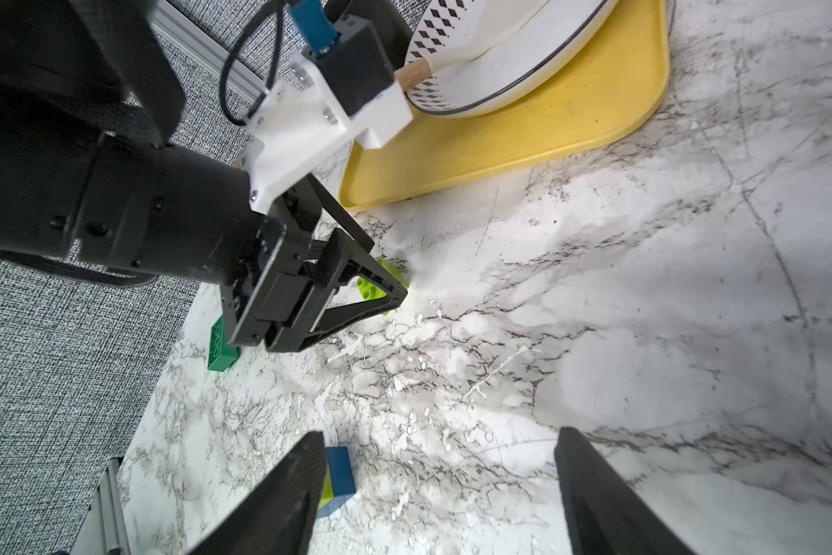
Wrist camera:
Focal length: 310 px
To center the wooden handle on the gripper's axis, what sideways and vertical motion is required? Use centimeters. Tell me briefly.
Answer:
2.4 centimetres to the left and 11.1 centimetres up.
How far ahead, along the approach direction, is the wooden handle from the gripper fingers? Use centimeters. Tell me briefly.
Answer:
Roughly 26.0 centimetres ahead of the tips.
